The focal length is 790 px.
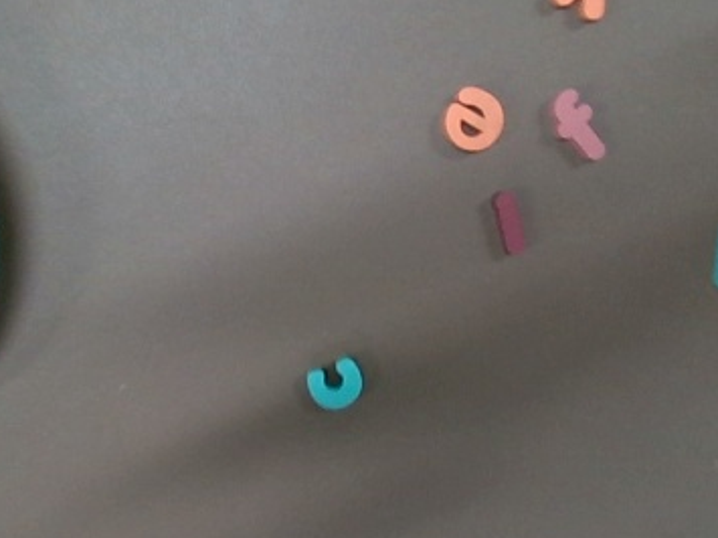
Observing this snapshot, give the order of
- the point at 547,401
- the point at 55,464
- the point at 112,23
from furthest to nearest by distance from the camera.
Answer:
the point at 547,401
the point at 55,464
the point at 112,23

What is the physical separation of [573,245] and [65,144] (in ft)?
0.748

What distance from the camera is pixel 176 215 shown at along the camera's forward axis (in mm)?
341

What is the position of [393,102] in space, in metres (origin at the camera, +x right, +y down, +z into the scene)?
(0.015, -0.071, 0.346)

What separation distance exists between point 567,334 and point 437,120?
117mm

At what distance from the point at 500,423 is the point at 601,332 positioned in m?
0.064

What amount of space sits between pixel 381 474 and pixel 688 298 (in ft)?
0.554

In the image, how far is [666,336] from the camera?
378 millimetres

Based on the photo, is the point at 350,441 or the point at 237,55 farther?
the point at 350,441

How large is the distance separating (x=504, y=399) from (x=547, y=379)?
0.022 m

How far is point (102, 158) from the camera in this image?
33.4 centimetres

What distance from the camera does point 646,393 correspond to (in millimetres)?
382

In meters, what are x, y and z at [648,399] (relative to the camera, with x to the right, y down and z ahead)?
(0.141, 0.064, 0.382)

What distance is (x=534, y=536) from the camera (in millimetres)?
386

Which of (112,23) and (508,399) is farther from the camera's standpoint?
(508,399)

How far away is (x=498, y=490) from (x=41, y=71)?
0.920 ft

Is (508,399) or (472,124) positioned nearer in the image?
(472,124)

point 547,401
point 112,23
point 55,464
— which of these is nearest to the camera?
point 112,23

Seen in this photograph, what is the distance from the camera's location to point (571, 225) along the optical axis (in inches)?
14.34

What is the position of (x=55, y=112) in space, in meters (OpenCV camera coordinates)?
(-0.126, -0.065, 0.329)

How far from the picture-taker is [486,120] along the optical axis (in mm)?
345

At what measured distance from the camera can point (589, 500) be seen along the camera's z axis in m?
0.387

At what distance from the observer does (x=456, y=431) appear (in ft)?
1.222
